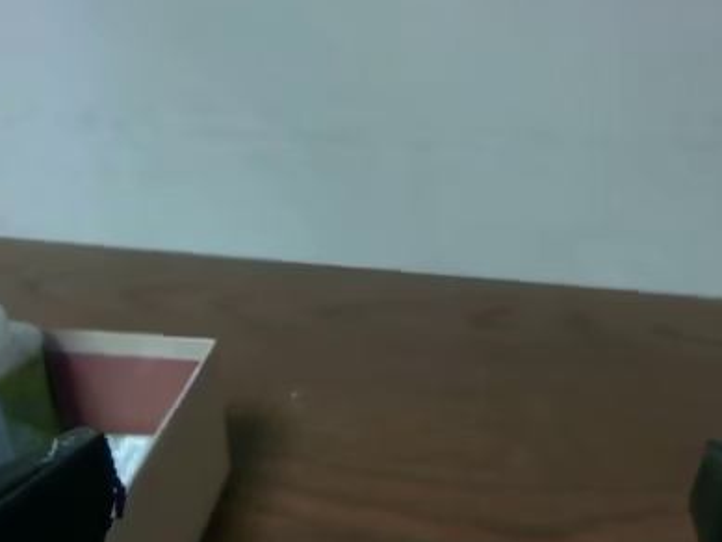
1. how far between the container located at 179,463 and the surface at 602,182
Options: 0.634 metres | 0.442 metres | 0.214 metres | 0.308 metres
0.442 metres
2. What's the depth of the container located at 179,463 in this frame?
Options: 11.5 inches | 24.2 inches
11.5 inches
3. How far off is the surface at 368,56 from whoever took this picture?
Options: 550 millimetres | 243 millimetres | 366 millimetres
550 millimetres
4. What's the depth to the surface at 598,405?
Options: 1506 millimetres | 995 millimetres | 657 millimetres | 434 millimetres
434 millimetres
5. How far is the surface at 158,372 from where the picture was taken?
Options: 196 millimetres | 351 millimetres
351 millimetres
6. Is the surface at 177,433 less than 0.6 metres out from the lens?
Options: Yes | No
Yes
